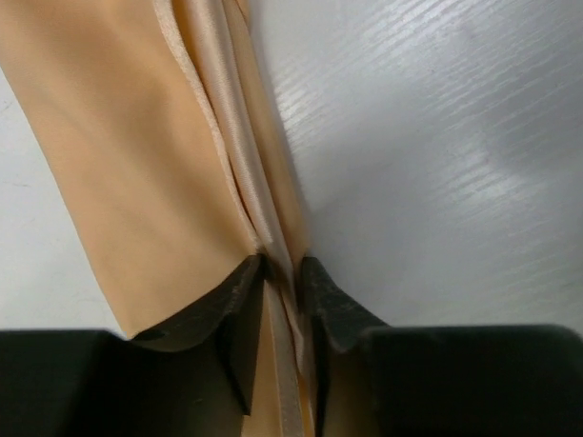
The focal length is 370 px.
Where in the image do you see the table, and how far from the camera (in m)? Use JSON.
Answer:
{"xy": [447, 131], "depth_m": 0.126}

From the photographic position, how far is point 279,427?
167mm

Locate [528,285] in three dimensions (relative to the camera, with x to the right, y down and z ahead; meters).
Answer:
(0.089, 0.025, 0.137)

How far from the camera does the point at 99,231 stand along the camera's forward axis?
0.164m

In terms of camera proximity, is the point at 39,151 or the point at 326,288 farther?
the point at 39,151

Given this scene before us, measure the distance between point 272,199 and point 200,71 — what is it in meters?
0.051

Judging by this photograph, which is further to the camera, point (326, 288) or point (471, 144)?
point (471, 144)

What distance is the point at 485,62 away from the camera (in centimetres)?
11.7

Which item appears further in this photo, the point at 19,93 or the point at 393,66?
the point at 19,93

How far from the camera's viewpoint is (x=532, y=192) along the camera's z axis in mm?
126

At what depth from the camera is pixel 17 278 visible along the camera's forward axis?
7.23 inches

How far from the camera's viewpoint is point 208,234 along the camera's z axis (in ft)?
0.498

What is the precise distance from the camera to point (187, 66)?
0.127 metres

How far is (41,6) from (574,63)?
0.594 feet

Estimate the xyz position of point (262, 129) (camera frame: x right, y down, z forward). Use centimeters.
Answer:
(-1.0, -3.2, 13.4)

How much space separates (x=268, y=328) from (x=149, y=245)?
0.204 ft

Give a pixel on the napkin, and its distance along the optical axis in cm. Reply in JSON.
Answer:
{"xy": [132, 161], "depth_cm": 14.6}

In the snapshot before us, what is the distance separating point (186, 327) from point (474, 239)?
0.351ft

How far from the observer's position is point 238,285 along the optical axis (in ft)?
0.355
